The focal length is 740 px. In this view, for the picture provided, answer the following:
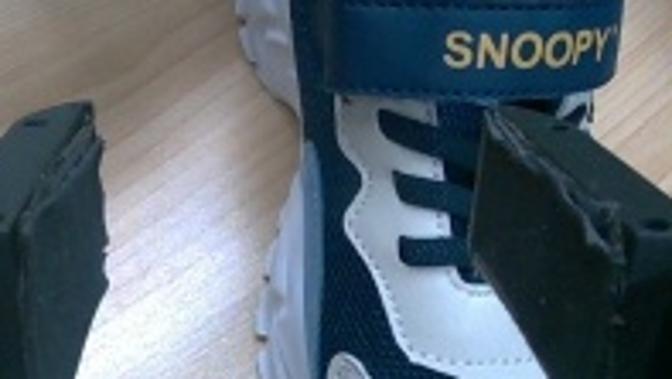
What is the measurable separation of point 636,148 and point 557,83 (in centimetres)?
12.3

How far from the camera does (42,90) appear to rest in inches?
8.91

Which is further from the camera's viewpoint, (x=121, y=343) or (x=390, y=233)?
(x=121, y=343)

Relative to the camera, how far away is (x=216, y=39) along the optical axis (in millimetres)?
251

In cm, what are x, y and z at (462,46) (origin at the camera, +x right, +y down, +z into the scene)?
(2.4, -2.8, 15.0)

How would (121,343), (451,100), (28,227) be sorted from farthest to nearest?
(121,343), (451,100), (28,227)

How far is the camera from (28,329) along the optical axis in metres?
0.08

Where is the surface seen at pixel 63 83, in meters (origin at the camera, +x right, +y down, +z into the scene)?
(-0.088, -0.034, 0.229)

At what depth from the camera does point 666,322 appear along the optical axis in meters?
0.08

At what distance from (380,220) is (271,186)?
70 mm

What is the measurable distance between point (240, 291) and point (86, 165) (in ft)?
0.39

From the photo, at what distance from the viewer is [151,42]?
0.24 metres

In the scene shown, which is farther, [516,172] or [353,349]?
[353,349]

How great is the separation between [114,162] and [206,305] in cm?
5.3

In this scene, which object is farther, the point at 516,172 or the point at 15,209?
the point at 516,172

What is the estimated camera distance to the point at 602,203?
3.38 inches

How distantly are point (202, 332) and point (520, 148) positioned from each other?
12.6 cm

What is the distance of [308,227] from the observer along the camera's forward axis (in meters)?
0.18

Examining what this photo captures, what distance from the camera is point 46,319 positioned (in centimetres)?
8.0

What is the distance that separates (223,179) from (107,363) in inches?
2.57

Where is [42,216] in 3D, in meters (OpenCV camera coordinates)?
(-0.033, 0.003, 0.079)

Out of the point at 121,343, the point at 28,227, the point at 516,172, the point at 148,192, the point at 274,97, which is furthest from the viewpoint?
the point at 274,97

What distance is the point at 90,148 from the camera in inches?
4.02
